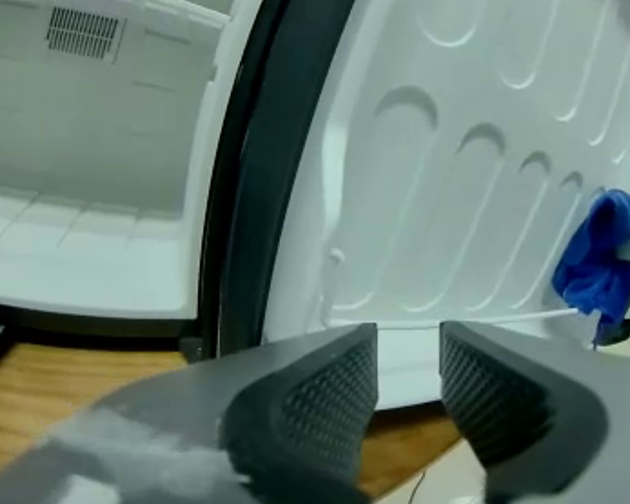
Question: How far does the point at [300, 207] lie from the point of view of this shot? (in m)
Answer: 0.133

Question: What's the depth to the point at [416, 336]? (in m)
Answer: 0.206

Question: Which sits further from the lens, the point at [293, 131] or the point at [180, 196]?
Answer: point at [180, 196]

